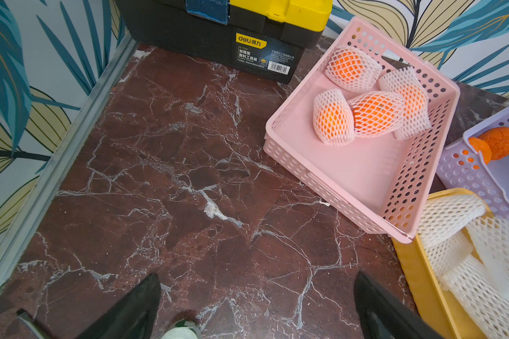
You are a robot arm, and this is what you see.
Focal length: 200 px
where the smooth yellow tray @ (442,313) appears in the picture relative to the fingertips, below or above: below
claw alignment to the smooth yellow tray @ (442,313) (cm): 25.8 right, 20.0 down
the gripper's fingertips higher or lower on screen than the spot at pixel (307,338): higher
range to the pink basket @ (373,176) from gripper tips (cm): 37.2
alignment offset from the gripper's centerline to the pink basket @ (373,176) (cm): 22.9 right, 9.8 down
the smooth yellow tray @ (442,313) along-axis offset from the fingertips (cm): 9.4
